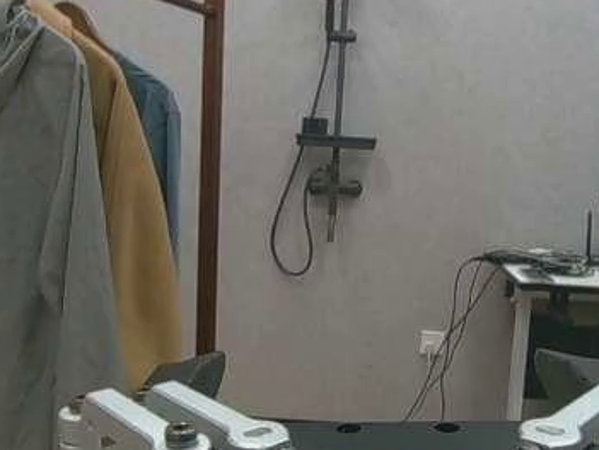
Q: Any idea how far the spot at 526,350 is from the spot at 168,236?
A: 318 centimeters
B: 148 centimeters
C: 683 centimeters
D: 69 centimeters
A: B
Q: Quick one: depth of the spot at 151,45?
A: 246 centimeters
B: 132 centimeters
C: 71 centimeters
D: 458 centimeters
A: A
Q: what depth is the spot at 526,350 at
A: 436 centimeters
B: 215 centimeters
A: B
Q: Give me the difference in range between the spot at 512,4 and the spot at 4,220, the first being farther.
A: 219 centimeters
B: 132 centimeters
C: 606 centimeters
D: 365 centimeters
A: B
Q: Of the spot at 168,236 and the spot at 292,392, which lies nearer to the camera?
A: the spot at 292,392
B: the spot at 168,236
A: B
